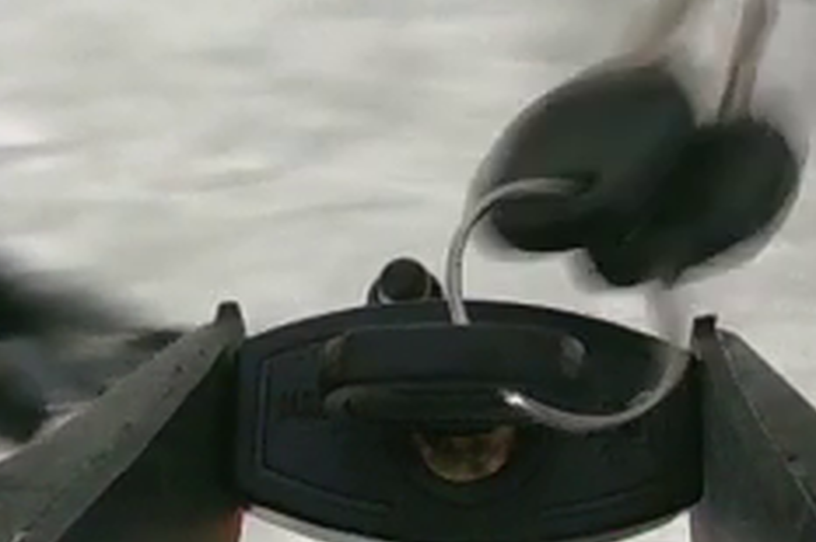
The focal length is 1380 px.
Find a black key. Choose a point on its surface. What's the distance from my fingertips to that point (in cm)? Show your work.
Where the fingertips would meet: at (466, 356), depth ≈ 14.9 cm
Black key: at (611, 131), depth ≈ 15.3 cm
Ahead = object depth − fingertip depth = 15.3 − 14.9 = 0.4 cm
Right of the fingertips ≈ 1.6 cm
Down from the fingertips ≈ -2.5 cm
Distance = √(ahead² + right² + down²) = √(0.4² + 1.6² + (-2.5)²) = 3.0 cm
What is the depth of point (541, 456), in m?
0.13
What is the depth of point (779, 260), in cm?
22.5
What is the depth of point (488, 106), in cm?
22.0
